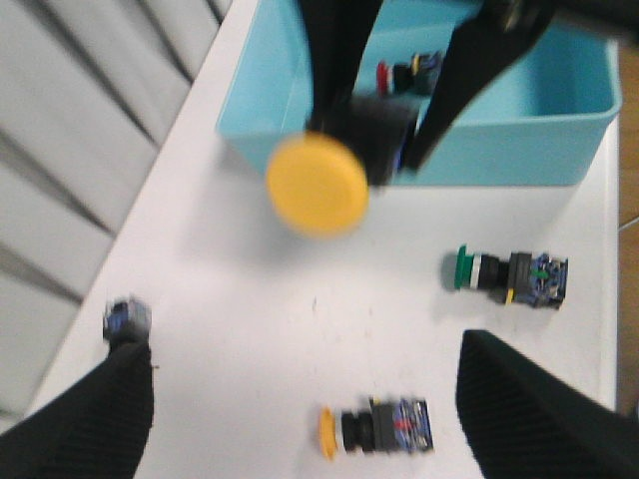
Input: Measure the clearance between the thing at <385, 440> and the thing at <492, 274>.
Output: 107 millimeters
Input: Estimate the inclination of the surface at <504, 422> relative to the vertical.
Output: 22°
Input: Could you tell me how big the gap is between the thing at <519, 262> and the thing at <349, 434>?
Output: 143 millimeters
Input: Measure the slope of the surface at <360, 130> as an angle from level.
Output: 38°
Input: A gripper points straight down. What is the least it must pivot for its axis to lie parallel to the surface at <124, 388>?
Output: 13°
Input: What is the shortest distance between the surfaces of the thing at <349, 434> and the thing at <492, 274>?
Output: 131 millimeters
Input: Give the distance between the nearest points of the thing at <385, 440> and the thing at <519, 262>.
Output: 116 millimeters
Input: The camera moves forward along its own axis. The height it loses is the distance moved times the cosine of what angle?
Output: 32°
